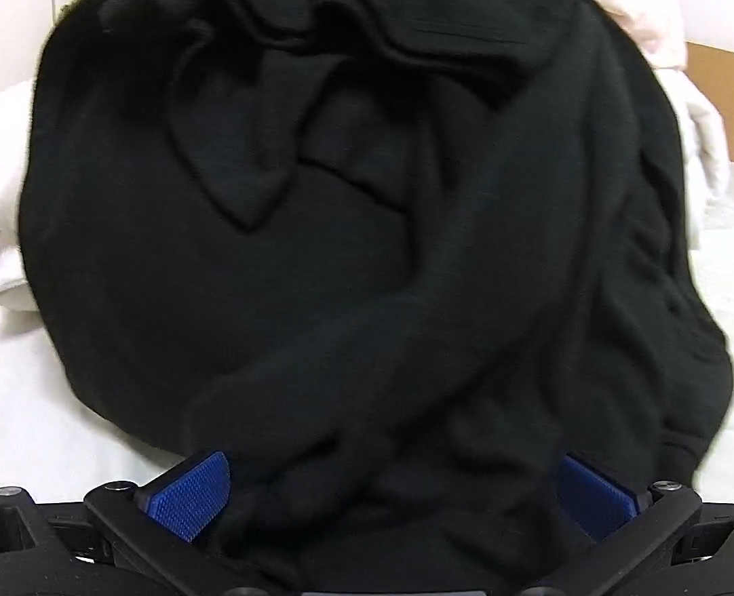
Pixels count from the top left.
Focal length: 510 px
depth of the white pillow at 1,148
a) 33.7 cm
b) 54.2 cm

a

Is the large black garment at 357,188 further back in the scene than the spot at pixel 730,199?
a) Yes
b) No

b

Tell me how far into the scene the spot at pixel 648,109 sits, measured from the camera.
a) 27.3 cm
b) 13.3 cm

a

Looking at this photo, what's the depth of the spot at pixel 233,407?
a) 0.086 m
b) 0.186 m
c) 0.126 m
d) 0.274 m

b

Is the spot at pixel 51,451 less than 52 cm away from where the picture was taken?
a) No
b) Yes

b

